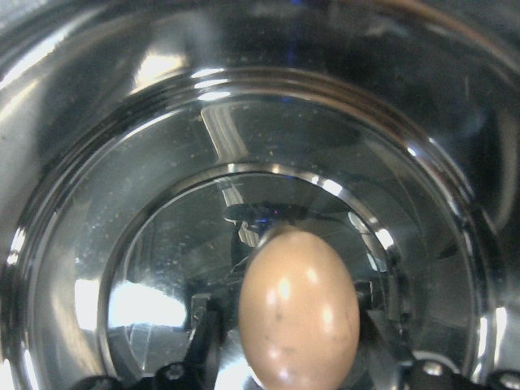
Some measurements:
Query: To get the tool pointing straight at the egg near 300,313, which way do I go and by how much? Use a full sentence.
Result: For a straight-on approach to the egg near 300,313, shift the end effector 1 millimetre to the right and 18 millimetres up.
